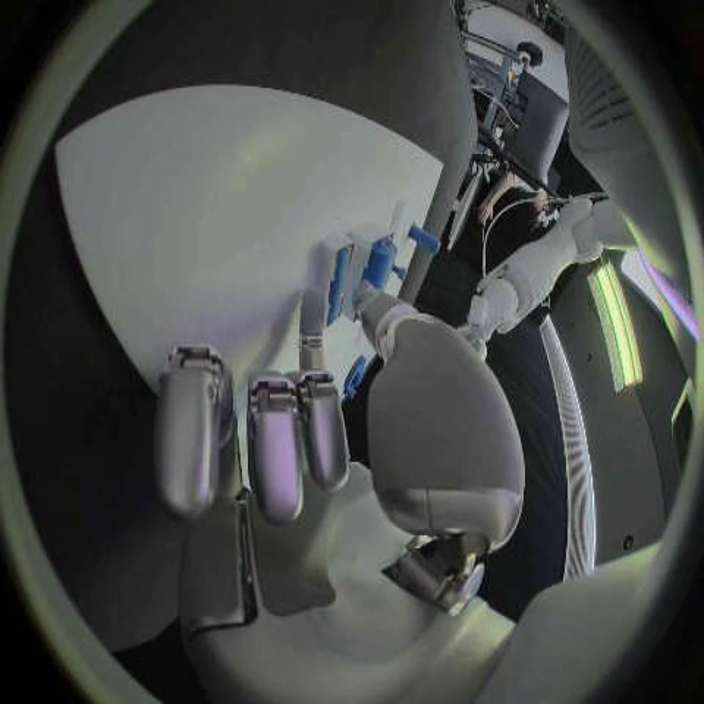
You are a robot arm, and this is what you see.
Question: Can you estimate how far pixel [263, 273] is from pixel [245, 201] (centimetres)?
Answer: 3.2

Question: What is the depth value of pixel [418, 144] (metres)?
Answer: 0.157

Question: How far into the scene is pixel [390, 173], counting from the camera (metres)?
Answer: 0.142

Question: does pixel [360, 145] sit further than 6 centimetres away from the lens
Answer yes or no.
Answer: yes

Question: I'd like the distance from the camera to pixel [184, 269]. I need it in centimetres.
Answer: 5.6

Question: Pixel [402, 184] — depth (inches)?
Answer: 6.6

